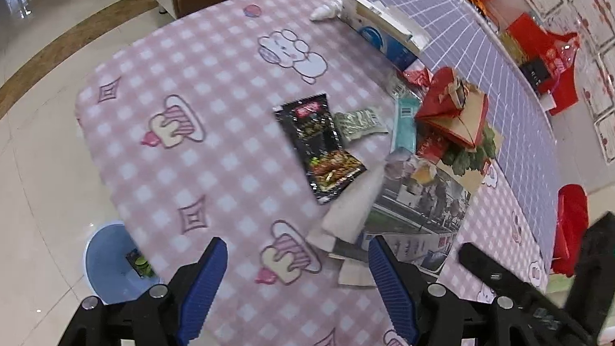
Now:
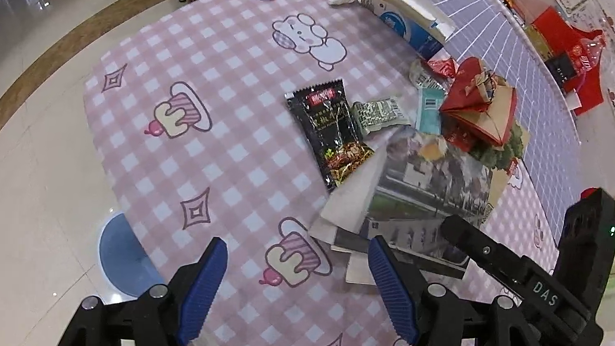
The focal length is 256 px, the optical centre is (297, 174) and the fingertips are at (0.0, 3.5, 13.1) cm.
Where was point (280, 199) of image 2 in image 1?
[271, 204]
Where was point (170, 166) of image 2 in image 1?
[167, 175]
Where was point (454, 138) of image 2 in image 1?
[429, 142]
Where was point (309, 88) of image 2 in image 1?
[296, 102]
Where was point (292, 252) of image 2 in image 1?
[284, 252]
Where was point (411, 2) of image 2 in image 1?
[387, 18]
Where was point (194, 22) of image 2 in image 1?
[184, 37]
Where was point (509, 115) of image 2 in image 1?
[481, 120]
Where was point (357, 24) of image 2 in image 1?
[337, 38]
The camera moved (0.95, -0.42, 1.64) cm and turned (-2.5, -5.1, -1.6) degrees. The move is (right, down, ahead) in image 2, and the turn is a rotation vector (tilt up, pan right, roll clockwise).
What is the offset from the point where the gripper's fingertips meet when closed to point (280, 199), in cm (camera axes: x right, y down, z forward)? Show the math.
Match in image 1: (271, 204)
Lens distortion: small
With the camera's turn undone = (271, 204) rotated by (2.5, 5.1, 1.6) degrees = (293, 192)
Parallax in x = 293 - 280 = 13 px
Pixels from centre = 293 - 297 = -4 px
Depth = (focal length * move right - pixels from centre * move ahead) / parallax = (256 * 0.95 - (-4) * 1.64) / 13 = (243.2 - (-6.56)) / 13 = 249.76 / 13 = 19.2 cm
Right of the camera = (x - centre x) * depth / focal length = (280 - 297) * 19.2 / 256 = -1.3 cm
Down from the camera = (y - centre y) * depth / focal length = (199 - 174) * 19.2 / 256 = 1.9 cm
From the fingertips = (right, down, depth) - fingertips = (-1.3, 1.9, 19.2) - (0.0, 3.5, 13.1) = (-1.3, -1.6, 6.1) cm
Would closing now pinch that exact spot? no
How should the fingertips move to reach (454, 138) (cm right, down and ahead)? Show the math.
Match in image 1: (429, 142)
Lens distortion: too large to triangulate
Estimated depth: about 22.6 cm
Right of the camera: about 16.1 cm
Down from the camera: about -3.7 cm
From the fingertips = (right, down, depth) - fingertips = (16.1, -3.7, 22.6) - (0.0, 3.5, 13.1) = (16.1, -7.2, 9.5) cm
Would closing now pinch that exact spot? no
